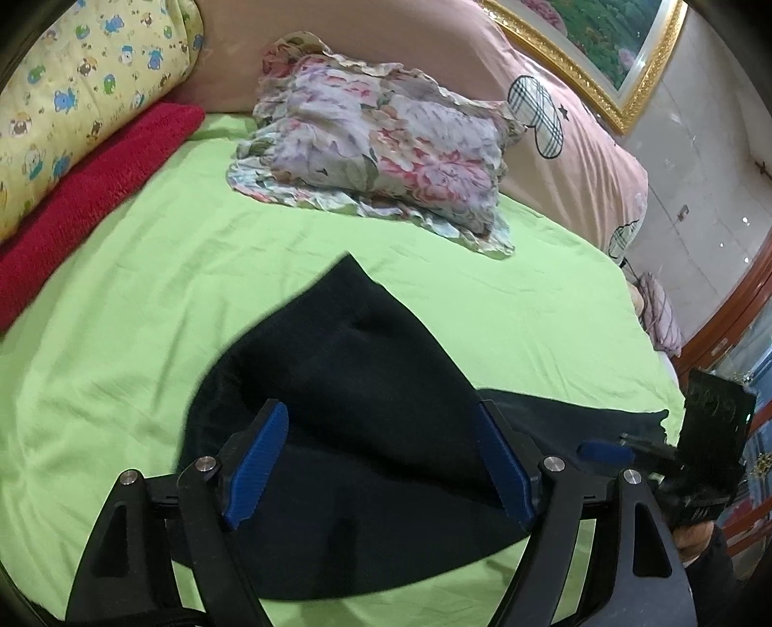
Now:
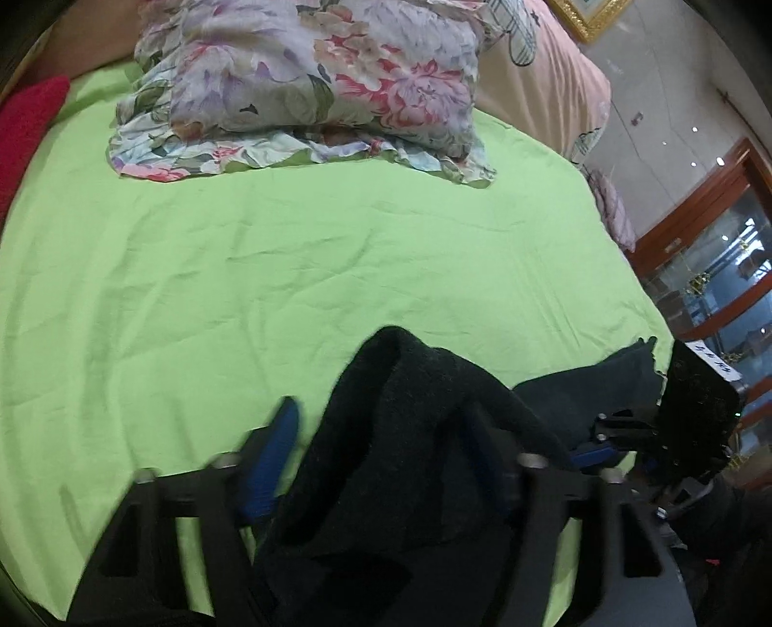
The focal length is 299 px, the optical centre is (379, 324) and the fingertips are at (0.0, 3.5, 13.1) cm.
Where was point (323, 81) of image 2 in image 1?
[372, 160]
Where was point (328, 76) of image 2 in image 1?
[376, 157]
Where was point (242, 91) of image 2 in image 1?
[319, 158]
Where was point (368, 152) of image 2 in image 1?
[401, 215]
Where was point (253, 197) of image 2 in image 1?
[311, 223]
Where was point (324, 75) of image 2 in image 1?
[373, 156]
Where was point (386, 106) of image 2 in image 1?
[415, 183]
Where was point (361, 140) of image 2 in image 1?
[398, 207]
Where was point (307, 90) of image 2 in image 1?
[361, 165]
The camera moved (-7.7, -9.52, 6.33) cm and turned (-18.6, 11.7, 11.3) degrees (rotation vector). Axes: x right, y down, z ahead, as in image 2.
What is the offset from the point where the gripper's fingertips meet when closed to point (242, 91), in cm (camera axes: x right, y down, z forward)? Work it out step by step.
Same point in image 1: (319, 158)
Lens distortion: too large to triangulate
Depth ~ 16.9 cm
Right of the camera ~ -11.3 cm
Down from the camera ~ -19.2 cm
Offset = (right, down, depth) - fingertips = (-11.3, -19.2, 16.9) - (0.0, 3.5, 13.1) = (-11.3, -22.7, 3.8) cm
Would closing now pinch that exact spot? no
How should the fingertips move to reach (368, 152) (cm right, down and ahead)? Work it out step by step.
Same point in image 1: (401, 215)
Lens distortion: significant, but it mostly cancels in the depth
With the camera's turn undone = (401, 215) rotated by (18.6, -11.7, -11.3) degrees = (300, 86)
Parallax in x = 300 - 368 = -68 px
Pixels from centre = 300 - 379 = -79 px
Depth = (focal length * move right - pixels from centre * move ahead) / parallax = (299 * (-7.7) - (-79) * 6.33) / (-68) = (-2302.3 - (-500.07)) / (-68) = -1802.23 / (-68) = 26.5 cm
Right of the camera ~ -1.1 cm
Down from the camera ~ -17.4 cm
Offset = (right, down, depth) - fingertips = (-1.1, -17.4, 26.5) - (0.0, 3.5, 13.1) = (-1.1, -20.9, 13.4) cm
Would closing now pinch that exact spot? no
